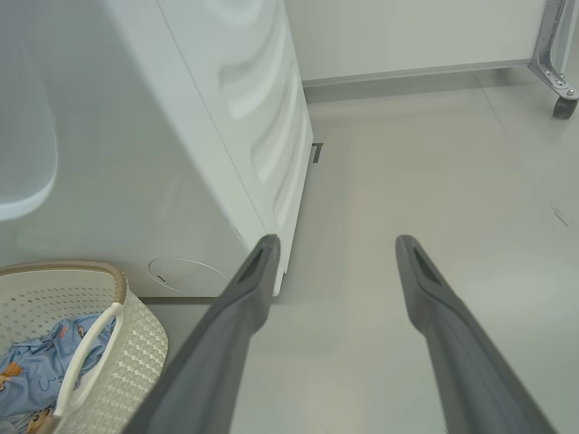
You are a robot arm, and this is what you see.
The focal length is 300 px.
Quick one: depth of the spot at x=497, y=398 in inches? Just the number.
1.9

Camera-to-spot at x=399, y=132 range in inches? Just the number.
31.1

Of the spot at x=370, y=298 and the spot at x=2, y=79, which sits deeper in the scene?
spot at x=370, y=298

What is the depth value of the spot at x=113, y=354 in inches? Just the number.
13.8

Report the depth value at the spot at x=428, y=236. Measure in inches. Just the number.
20.2

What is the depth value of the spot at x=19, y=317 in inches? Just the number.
20.1

